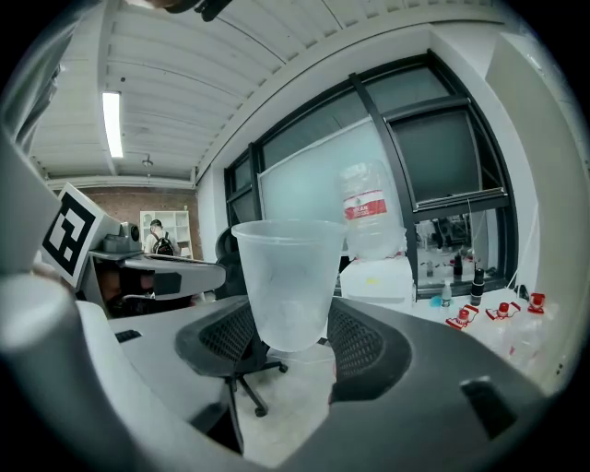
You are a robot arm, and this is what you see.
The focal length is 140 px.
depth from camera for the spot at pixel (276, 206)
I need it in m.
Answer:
1.833
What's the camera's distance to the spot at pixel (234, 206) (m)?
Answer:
2.486
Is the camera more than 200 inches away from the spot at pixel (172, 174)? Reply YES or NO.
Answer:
NO
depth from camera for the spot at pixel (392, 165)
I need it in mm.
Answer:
866
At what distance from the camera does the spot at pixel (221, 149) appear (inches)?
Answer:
79.9
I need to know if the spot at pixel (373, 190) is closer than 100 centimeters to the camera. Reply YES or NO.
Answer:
YES
